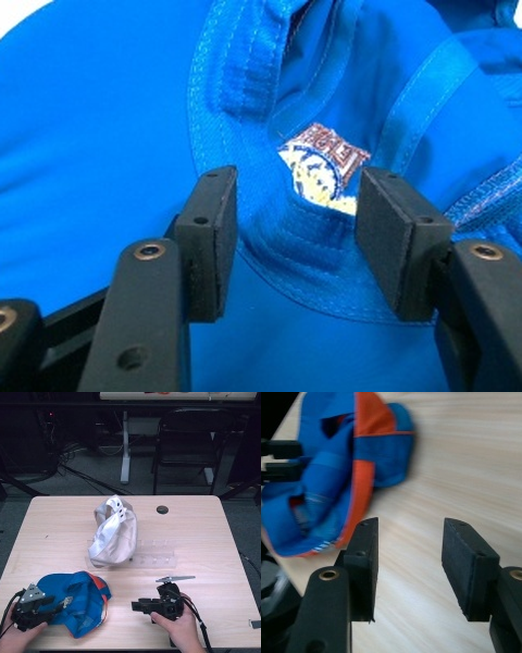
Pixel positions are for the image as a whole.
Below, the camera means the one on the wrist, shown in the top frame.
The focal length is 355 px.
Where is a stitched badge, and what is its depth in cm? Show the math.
Position in the image: (325, 167)
Edge pixels: (279, 152), (351, 174)
Size in pixels = sqrt((351 - 279)^2 + (174 - 152)^2) = 75 px
Actual size ≈ 2.7 cm
Depth = focal length * actual size / size in pixels = 355 * 2.7 / 75 = 12.8 cm
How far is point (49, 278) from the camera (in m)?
0.11
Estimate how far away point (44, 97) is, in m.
0.10
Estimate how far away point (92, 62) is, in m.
0.11
